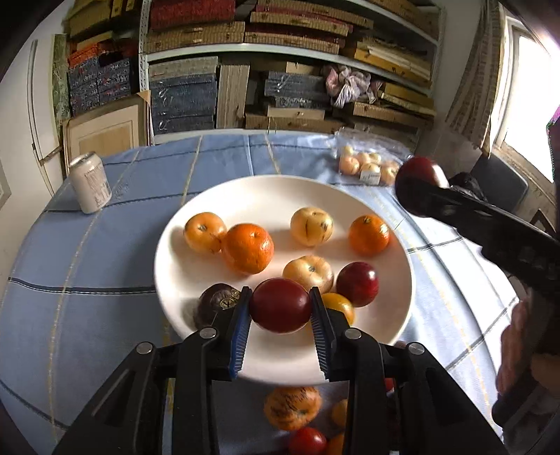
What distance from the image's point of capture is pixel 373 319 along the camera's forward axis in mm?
174

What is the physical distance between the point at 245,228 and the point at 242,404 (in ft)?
0.488

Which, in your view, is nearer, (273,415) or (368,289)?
(273,415)

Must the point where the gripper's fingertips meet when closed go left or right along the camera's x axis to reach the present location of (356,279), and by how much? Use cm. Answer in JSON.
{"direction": "right", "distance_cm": 6.4}

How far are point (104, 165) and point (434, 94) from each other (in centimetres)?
193.1

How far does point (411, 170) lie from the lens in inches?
4.34

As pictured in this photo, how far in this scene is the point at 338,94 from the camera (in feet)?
3.221

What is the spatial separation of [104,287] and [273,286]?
0.204 metres

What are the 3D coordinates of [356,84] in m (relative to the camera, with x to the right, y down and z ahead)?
(0.437, -0.896, 0.968)

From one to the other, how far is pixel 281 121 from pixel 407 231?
1084 mm

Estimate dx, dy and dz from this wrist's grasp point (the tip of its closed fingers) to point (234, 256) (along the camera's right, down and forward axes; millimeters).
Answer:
(-40, -19, 50)

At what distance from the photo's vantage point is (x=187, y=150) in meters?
0.413

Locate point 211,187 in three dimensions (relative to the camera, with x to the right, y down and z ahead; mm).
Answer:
(-110, -81, 321)

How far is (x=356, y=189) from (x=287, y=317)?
1.043 feet

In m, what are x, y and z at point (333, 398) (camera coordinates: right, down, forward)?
(0.042, 0.129, 0.134)

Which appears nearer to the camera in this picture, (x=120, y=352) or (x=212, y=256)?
(x=120, y=352)

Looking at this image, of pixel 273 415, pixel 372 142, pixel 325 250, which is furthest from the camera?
pixel 372 142

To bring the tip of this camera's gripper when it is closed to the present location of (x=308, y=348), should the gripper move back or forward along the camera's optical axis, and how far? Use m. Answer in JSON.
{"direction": "forward", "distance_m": 0.026}

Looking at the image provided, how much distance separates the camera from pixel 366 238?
21.7 centimetres

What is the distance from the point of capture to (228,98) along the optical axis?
100.9 centimetres

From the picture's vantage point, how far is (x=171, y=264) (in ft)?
0.593

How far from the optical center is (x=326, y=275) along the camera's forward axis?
0.587 feet

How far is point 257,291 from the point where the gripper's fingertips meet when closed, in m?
0.025

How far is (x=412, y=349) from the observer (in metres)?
0.063

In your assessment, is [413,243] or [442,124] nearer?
[413,243]

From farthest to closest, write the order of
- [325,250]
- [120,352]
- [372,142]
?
[372,142]
[325,250]
[120,352]

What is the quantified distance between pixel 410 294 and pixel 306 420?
0.462 ft
